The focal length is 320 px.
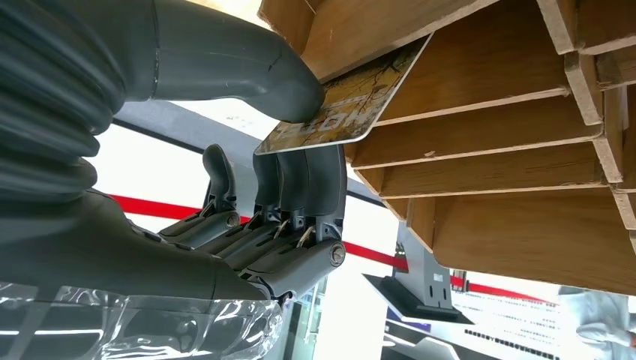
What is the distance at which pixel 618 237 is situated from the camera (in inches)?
5.37

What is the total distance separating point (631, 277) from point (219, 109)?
0.298 meters

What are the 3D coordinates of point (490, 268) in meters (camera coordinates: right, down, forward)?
(0.093, 0.045, 0.172)

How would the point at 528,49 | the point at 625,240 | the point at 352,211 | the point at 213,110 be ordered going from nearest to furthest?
the point at 528,49
the point at 625,240
the point at 213,110
the point at 352,211

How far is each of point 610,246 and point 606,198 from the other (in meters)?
0.022

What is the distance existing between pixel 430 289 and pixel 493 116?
4.580 feet

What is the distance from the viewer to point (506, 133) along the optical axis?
0.375ft

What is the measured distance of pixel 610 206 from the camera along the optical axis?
14.2 centimetres

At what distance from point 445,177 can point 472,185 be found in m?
0.014

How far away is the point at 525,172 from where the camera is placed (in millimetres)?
127

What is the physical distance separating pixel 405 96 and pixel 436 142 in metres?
0.024

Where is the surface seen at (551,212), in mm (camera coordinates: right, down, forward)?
(117, 14, 160)

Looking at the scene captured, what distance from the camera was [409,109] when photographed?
12.4 cm

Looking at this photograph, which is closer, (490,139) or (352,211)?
(490,139)

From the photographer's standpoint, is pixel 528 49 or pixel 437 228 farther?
pixel 437 228

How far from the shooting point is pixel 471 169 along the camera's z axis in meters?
0.144

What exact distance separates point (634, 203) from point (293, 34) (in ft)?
0.509

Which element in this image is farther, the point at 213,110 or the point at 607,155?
the point at 213,110

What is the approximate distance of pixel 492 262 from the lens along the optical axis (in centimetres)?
17.3

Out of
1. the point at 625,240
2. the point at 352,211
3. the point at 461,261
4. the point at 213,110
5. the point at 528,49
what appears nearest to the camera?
the point at 528,49

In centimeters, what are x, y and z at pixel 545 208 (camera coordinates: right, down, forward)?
(11.6, 1.2, 16.2)

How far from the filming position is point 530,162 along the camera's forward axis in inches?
4.99

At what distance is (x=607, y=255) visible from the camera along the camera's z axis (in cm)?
13.7
